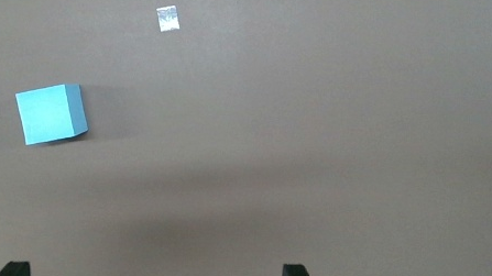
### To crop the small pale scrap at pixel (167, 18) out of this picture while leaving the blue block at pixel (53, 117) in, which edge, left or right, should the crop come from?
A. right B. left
A.

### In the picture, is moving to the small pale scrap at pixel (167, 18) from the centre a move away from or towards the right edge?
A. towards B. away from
B.

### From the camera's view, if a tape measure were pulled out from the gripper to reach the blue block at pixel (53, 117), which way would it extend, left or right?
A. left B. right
A.

